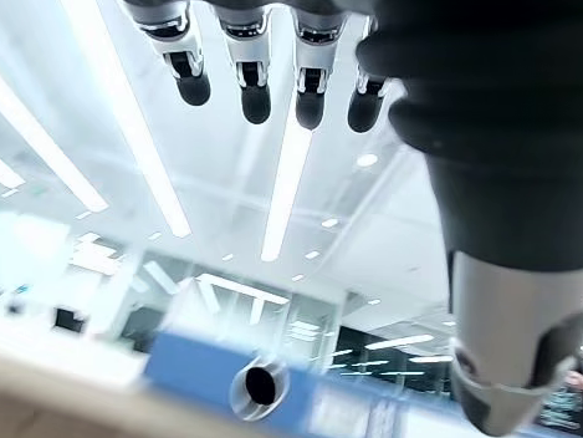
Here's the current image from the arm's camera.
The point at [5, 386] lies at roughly 9 inches from the camera.
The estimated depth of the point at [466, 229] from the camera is 3 inches.
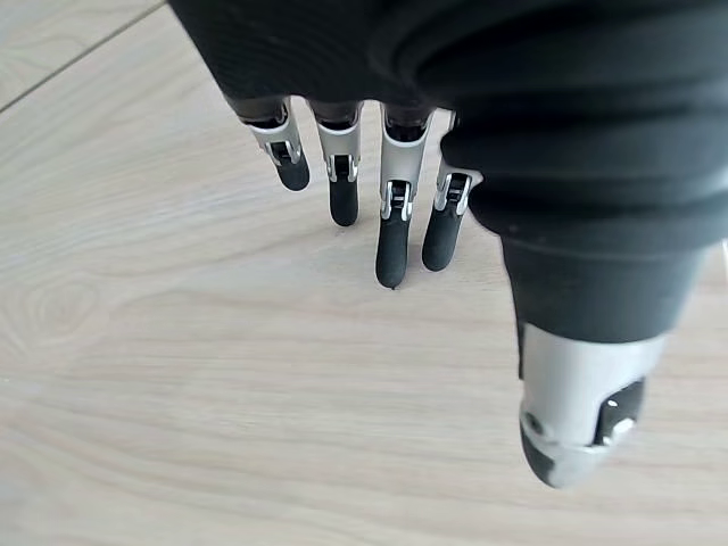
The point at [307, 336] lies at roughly 10 inches from the camera.
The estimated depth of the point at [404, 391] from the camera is 9 inches.
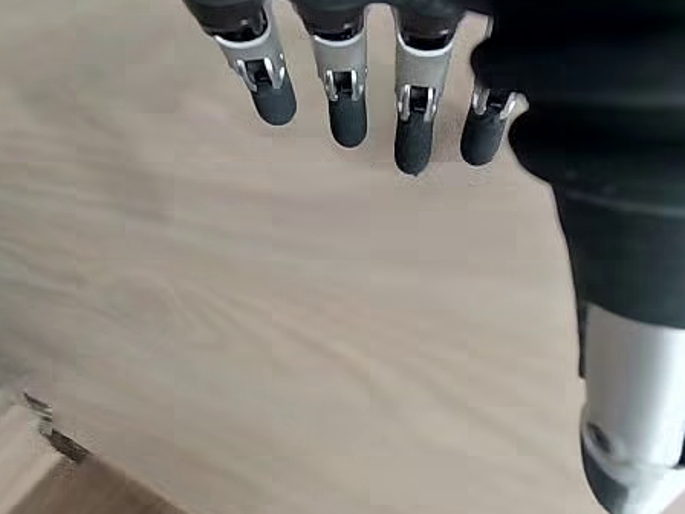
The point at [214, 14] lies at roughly 5 inches from the camera.
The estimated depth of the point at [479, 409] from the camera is 9 inches.
